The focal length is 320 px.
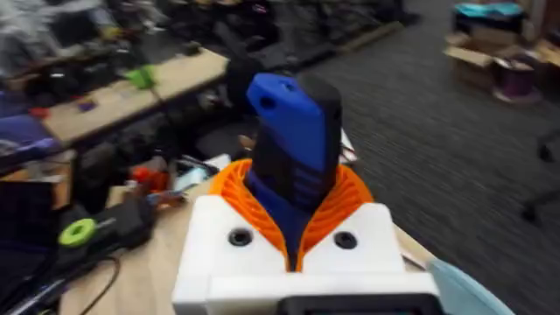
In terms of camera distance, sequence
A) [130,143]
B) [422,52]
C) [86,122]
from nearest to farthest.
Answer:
[86,122], [130,143], [422,52]

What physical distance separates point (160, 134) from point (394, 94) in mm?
2373

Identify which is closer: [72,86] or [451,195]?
[451,195]

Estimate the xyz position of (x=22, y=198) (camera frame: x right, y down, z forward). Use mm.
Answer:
(-835, 146, 1020)

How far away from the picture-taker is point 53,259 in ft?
3.018

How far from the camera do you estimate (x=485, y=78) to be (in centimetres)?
302.7

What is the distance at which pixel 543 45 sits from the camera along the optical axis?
2.902m

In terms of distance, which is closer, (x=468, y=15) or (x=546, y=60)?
(x=546, y=60)

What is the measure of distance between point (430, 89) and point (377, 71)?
0.828 meters

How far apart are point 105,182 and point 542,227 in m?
2.935

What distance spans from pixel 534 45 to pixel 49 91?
428.5 centimetres

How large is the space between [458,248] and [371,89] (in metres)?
2.219

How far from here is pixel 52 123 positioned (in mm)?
2324

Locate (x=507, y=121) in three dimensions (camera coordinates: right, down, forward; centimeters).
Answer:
(180.5, -25.4, 257.3)

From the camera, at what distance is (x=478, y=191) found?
2.022 meters

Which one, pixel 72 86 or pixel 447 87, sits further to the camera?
pixel 447 87

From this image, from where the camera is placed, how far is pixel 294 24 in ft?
14.734

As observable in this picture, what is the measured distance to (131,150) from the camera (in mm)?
2897

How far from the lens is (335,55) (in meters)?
4.768

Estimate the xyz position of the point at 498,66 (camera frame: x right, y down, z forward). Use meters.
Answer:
(1.914, -0.775, 2.851)

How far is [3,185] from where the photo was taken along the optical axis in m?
1.057

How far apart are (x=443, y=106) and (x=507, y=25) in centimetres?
99.9

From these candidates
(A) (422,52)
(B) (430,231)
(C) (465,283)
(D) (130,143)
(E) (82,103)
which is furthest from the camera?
(A) (422,52)
